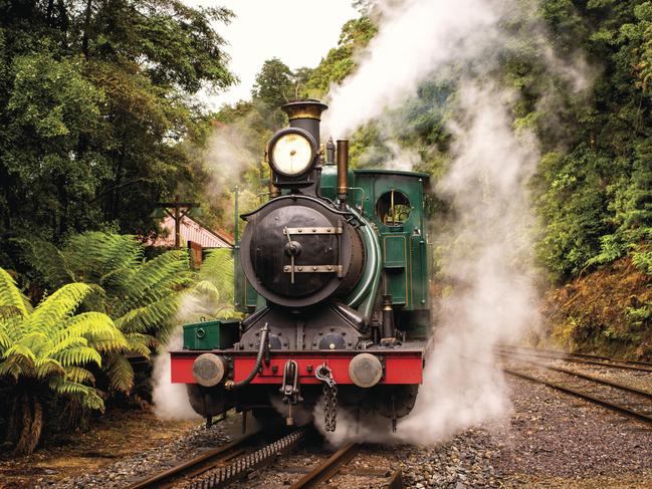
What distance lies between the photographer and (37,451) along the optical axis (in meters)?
6.07

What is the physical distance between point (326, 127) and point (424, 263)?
14.7ft

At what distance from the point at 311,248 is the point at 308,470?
5.67 ft

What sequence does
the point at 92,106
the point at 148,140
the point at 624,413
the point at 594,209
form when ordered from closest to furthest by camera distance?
the point at 624,413, the point at 92,106, the point at 148,140, the point at 594,209

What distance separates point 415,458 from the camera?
5.60m

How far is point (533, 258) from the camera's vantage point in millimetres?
16766

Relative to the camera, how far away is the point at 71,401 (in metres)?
6.61

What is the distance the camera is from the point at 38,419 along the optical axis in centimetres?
603

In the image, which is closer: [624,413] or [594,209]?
[624,413]

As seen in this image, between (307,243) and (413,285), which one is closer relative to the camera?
(307,243)

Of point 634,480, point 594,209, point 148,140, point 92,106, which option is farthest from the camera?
point 594,209

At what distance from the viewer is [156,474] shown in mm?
5070

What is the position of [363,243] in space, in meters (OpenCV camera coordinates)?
(0.33, -0.01, 6.36)

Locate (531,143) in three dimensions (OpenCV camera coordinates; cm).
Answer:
(493, -243, 1714)

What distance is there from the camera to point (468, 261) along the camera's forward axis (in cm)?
2041

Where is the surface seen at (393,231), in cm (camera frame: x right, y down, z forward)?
(66, -13, 707)

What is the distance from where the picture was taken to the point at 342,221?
5.92 meters

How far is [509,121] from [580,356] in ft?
22.8

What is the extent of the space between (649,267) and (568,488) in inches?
330

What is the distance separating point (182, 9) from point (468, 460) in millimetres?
10790

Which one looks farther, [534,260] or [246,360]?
[534,260]

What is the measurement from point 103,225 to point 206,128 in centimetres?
357

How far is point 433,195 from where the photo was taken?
855 inches
